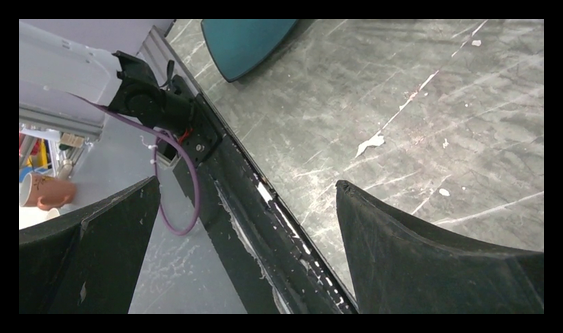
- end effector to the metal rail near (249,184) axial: 15 cm
